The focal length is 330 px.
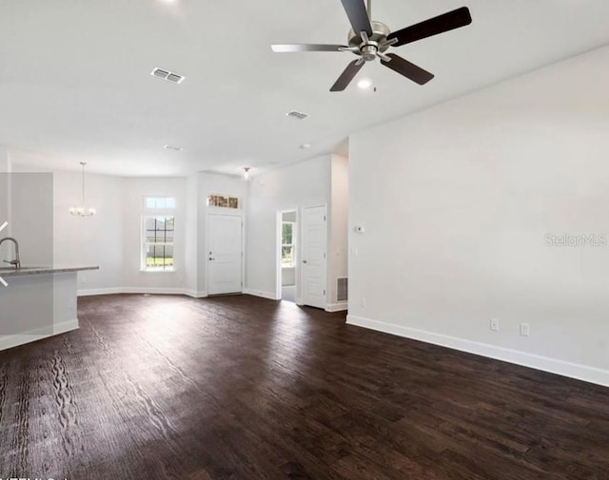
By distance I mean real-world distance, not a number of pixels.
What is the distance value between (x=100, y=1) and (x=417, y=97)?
135 inches

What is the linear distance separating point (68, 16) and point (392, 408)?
4150 mm

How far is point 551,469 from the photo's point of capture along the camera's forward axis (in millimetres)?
1978

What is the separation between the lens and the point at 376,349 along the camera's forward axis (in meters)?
4.22

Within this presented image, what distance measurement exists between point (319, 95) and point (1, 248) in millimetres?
6839

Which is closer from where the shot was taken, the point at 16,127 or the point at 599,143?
the point at 599,143

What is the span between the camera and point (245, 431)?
7.73ft

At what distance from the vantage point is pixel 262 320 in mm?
5805

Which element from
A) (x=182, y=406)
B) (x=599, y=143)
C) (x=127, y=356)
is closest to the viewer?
(x=182, y=406)

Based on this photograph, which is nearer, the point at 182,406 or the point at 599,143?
the point at 182,406

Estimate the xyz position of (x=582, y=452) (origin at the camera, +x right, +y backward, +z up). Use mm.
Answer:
(1794, -2131, -1374)

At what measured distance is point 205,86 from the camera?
3918 millimetres

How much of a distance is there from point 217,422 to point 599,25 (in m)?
4.57

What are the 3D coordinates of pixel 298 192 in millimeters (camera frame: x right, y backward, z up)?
(-141, -7559, 1088)

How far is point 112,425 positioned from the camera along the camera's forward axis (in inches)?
96.0

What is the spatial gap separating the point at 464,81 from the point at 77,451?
4894 mm

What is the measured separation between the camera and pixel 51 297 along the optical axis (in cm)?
487

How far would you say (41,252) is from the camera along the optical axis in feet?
25.5

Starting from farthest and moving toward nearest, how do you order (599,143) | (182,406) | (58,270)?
(58,270)
(599,143)
(182,406)

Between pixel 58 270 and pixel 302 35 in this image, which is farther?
pixel 58 270

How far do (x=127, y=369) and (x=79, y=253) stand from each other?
20.7 feet

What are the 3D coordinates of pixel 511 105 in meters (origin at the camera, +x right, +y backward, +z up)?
(2.37, -3.78, 1.53)

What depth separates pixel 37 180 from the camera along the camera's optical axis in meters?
7.70
